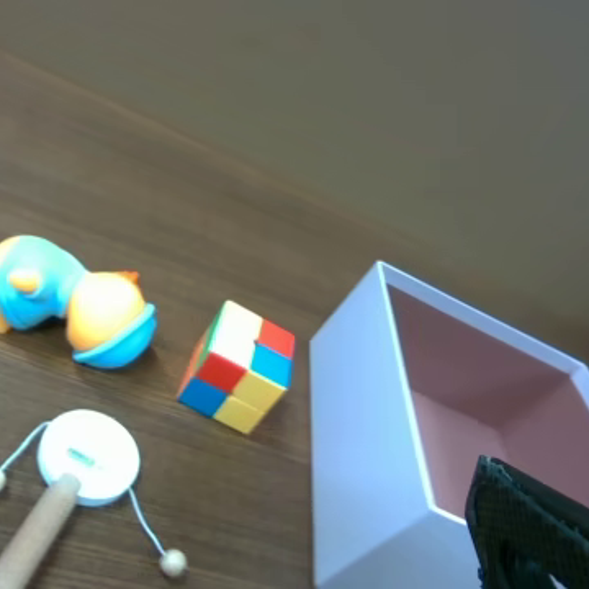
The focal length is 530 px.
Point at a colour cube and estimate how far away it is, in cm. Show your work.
Pixel: (239, 368)
Endpoints: (213, 418), (266, 322)
Size in the image = sqrt((266 - 213)^2 + (418 - 322)^2) = 110 px
Real size ≈ 6.6 cm
Distance = focal length * real size / size in the image = 530 * 6.6 / 110 = 31.8 cm
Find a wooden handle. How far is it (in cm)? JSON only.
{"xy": [22, 557], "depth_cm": 20.9}
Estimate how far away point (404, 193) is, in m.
0.63
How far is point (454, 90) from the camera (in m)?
0.56
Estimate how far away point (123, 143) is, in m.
0.53
